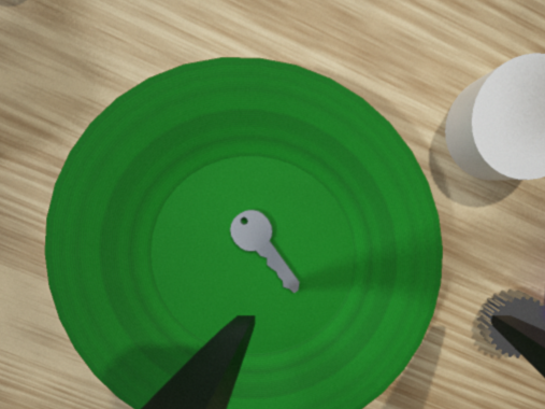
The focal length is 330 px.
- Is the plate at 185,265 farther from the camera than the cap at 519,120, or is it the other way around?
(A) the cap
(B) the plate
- (B) the plate
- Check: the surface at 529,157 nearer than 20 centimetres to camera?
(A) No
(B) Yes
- (B) Yes
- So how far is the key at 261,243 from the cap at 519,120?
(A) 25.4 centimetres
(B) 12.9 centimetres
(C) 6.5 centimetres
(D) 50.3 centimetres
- (B) 12.9 centimetres
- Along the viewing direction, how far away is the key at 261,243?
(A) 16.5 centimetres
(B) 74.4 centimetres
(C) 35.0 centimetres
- (A) 16.5 centimetres
